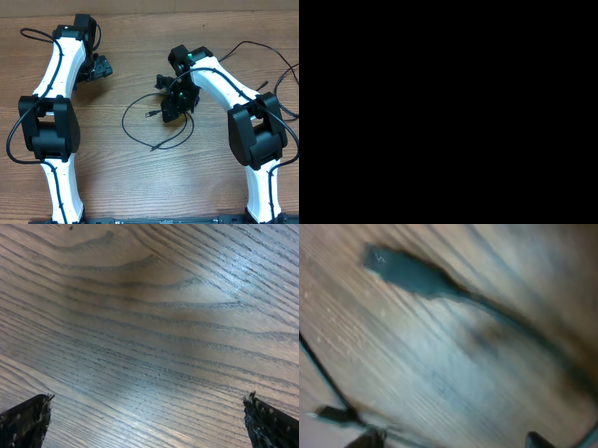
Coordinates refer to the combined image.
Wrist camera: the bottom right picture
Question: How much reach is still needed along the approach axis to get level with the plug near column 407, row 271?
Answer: Around 46 millimetres forward.

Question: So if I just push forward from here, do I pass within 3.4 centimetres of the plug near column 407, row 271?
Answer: No.

